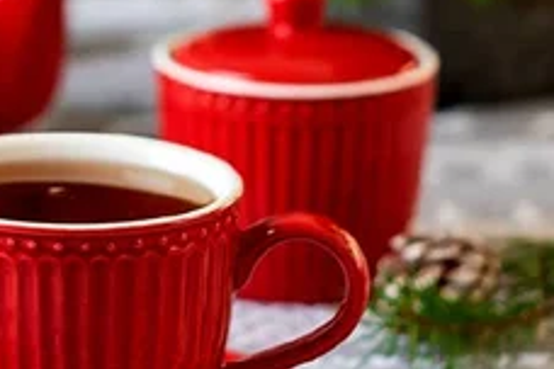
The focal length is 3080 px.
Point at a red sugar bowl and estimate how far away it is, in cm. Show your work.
Location: (304, 125)
Endpoints: (239, 27), (387, 246)
Span in pixels = √((387 − 239)² + (246 − 27)²) = 264 px
Real span ≈ 8.4 cm
Distance from the camera = focal length × real span / span in pixels = 3080 × 8.4 / 264 = 98.0 cm
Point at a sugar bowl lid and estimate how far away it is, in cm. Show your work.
Location: (297, 52)
Endpoints: (159, 49), (433, 52)
Span in pixels = √((433 − 159)² + (52 − 49)²) = 274 px
Real span ≈ 8.9 cm
Distance from the camera = focal length × real span / span in pixels = 3080 × 8.9 / 274 = 100.0 cm
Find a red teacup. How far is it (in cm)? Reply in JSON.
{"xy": [91, 304], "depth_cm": 79.6}
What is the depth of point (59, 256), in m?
0.794
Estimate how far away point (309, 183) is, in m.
0.974
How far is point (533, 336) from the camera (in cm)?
95.4
